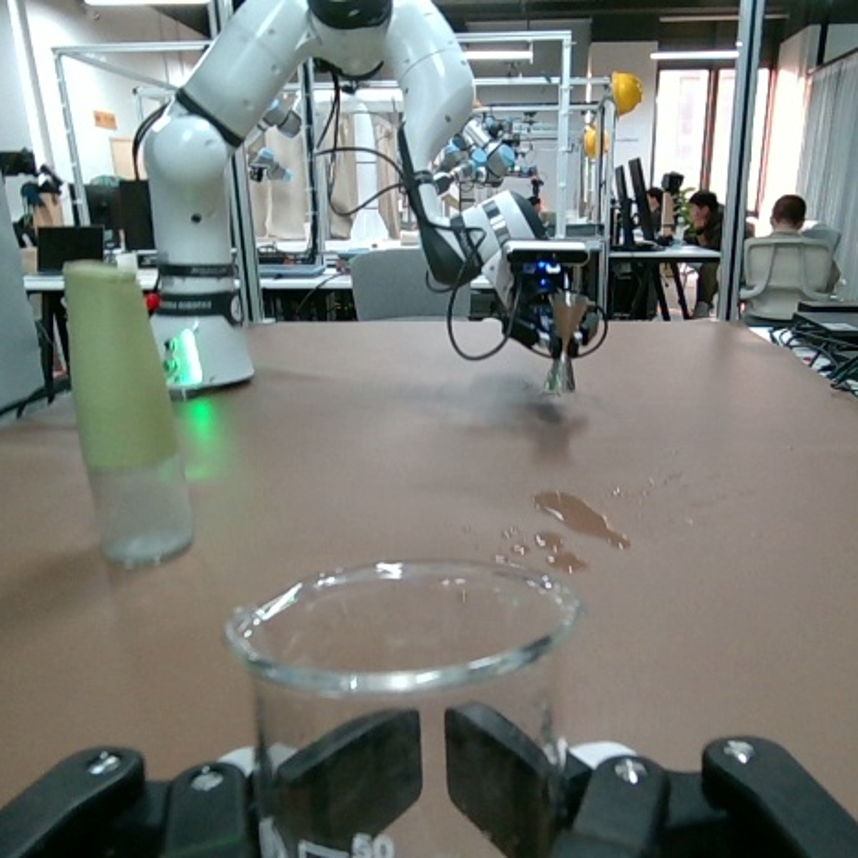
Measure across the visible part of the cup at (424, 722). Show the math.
True size ≈ 4.6 cm
Opposite edges: (258, 722), (553, 722)
Size in the image = 553 - 258 = 295 px
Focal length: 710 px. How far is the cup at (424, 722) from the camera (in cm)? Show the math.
Depth = focal length · true size / size in the image = 710 · 4.6 / 295 = 11.1 cm
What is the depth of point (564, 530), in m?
0.636
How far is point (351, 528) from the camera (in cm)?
64.4
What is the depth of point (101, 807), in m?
0.095
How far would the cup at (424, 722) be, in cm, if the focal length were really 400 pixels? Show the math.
Depth = focal length · true size / size in the image = 400 · 4.6 / 295 = 6.2 cm
